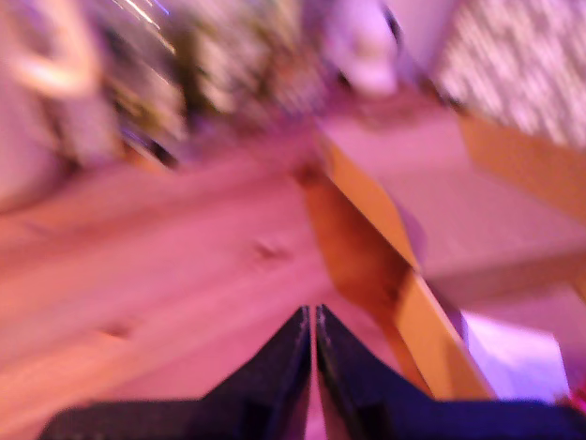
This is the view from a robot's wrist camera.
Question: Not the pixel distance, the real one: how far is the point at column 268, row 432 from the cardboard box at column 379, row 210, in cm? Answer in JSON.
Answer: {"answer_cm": 30.2}

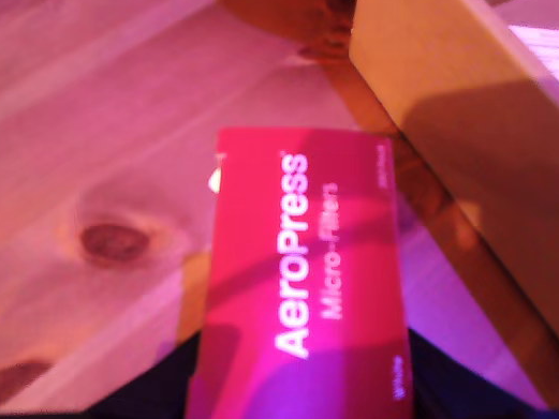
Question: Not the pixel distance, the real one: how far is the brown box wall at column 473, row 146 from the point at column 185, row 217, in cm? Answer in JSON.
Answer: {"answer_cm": 10.0}

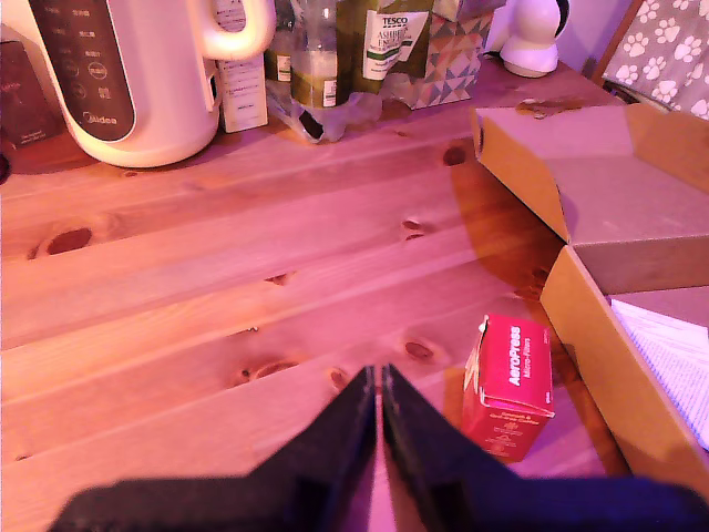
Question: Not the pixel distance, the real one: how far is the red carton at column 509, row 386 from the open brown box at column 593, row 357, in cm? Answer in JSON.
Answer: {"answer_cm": 11.5}

